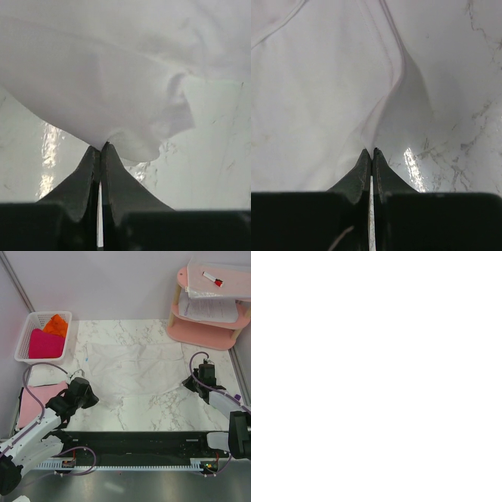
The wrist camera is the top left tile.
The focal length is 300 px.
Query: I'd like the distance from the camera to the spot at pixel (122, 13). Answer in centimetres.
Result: 22.2 centimetres
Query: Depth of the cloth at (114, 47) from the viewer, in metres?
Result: 0.225 metres
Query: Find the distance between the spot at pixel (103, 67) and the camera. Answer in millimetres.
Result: 225 millimetres
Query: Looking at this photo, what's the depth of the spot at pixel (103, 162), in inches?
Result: 4.8 inches
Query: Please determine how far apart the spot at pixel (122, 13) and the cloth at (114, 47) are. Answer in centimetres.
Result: 2.6 centimetres
